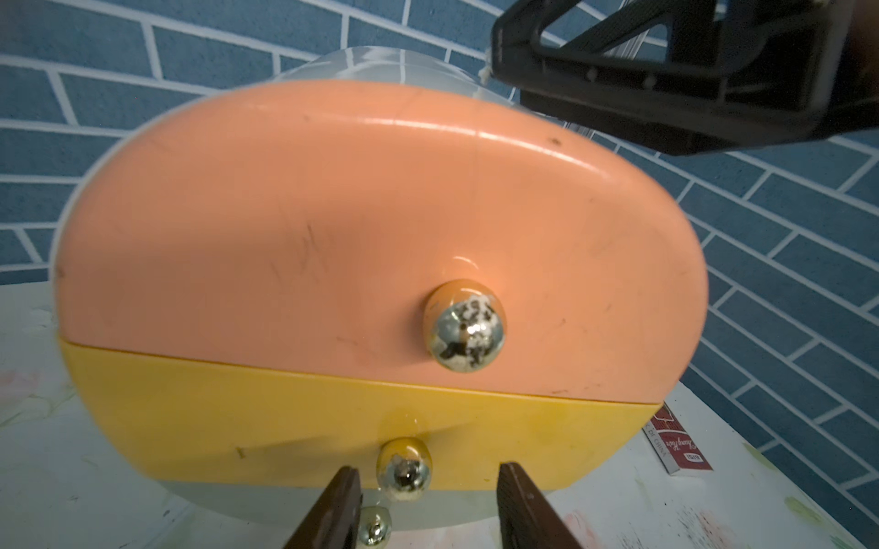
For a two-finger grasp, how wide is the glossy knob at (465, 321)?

2.0 cm

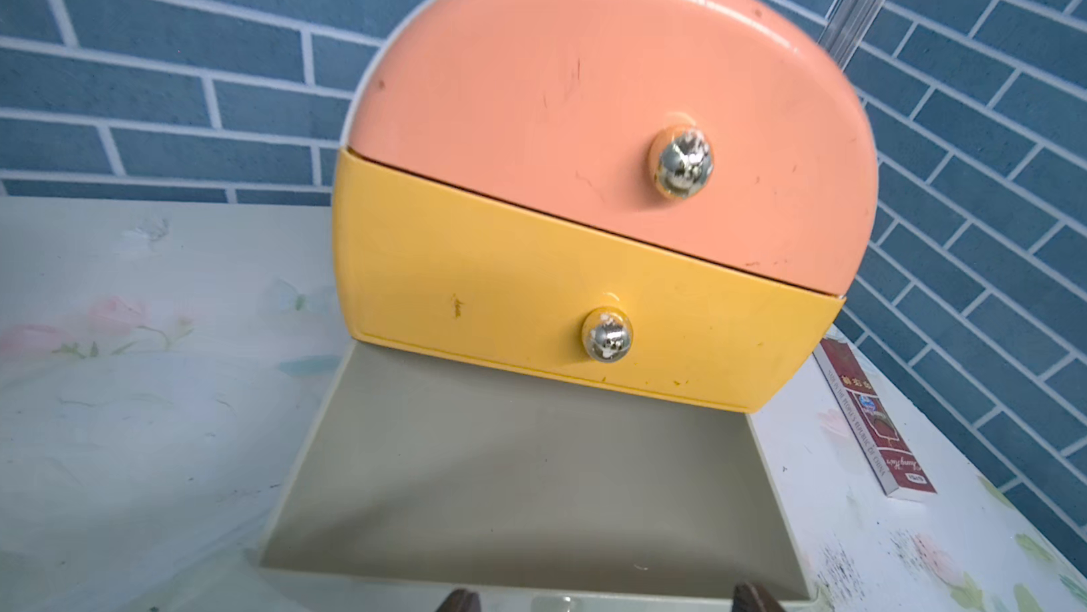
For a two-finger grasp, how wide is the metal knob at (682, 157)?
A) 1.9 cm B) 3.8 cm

A

